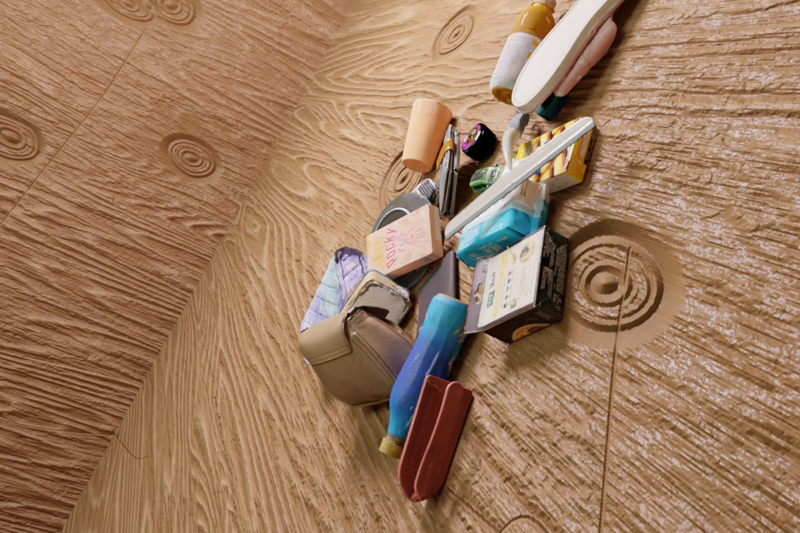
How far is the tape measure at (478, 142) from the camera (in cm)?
124.4
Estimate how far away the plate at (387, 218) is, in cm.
128.4
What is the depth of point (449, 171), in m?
1.24
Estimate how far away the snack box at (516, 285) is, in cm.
92.6
